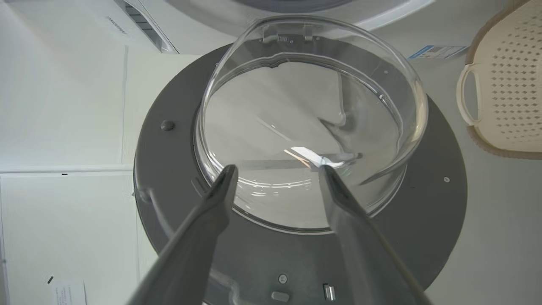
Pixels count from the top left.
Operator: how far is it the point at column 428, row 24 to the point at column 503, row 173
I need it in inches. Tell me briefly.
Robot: Straight line: 14.5 in.
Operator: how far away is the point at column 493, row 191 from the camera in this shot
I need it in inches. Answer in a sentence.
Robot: I'd estimate 17.7 in.
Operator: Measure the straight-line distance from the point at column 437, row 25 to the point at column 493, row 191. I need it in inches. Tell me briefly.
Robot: roughly 15.4 in
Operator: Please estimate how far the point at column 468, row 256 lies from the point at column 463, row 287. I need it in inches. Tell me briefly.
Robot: ~3.1 in
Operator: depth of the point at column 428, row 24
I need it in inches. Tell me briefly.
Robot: Around 12.6 in.
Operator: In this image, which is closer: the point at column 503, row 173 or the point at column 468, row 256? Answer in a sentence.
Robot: The point at column 503, row 173 is closer to the camera.
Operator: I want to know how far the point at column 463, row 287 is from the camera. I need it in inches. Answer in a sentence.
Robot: That's 19.4 in.
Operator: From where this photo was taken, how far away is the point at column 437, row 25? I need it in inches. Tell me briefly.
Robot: Approximately 12.6 in.
